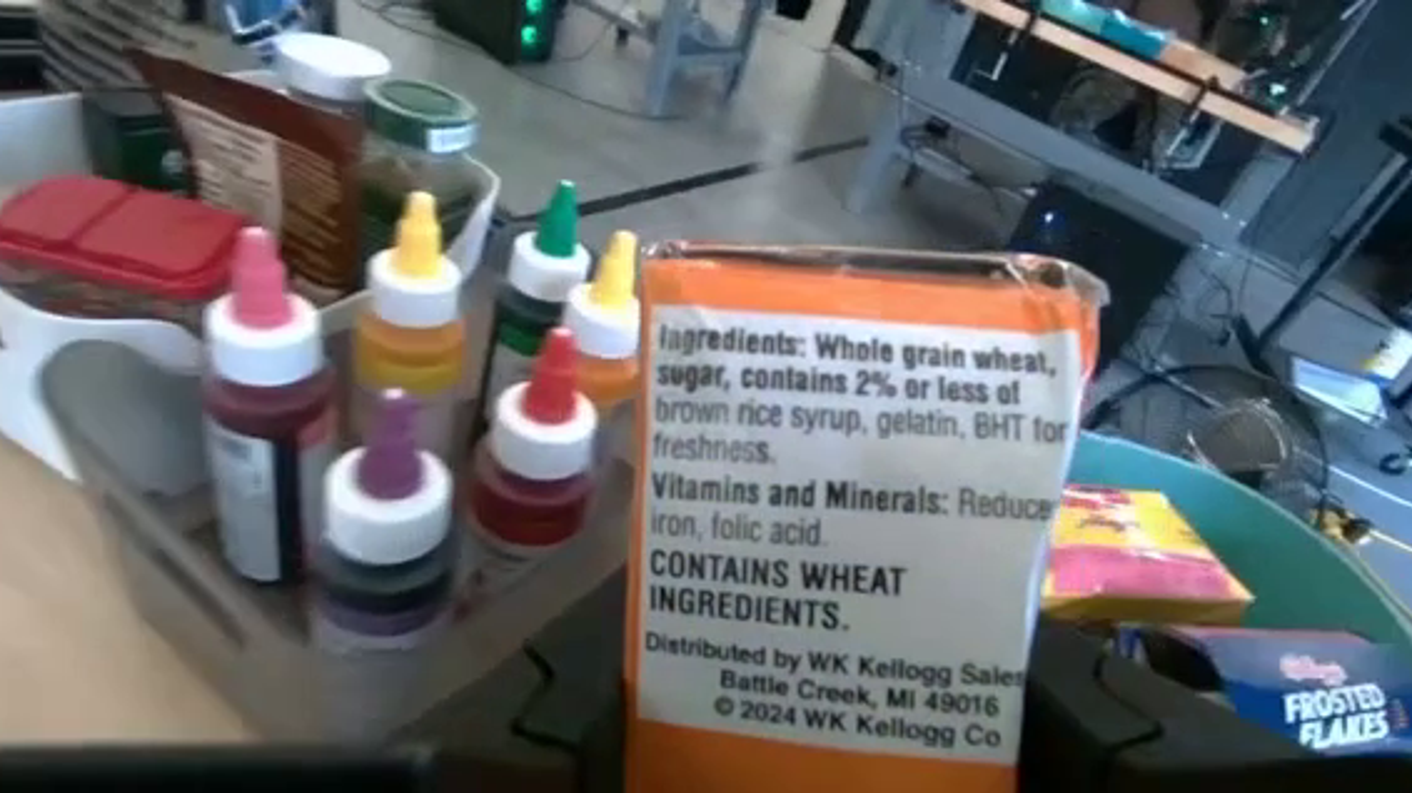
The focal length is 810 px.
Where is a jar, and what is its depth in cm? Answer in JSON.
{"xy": [330, 66], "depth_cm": 32.9}
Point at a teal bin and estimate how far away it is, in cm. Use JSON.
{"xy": [1305, 577], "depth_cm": 23.9}
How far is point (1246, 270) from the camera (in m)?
3.191
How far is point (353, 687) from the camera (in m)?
0.182
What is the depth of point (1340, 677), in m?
0.177
